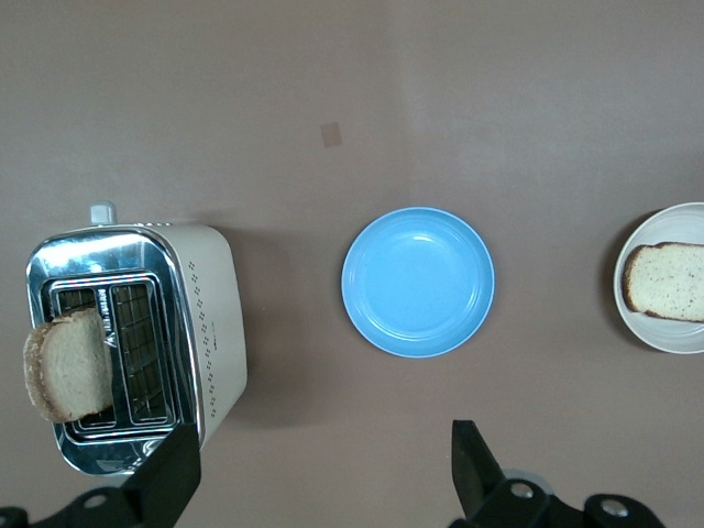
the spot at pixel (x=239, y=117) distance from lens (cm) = 56
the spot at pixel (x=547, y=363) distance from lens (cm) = 59
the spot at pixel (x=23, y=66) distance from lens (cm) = 56
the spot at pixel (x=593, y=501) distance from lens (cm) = 10
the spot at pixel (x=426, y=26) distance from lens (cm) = 54
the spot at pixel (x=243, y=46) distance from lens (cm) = 55
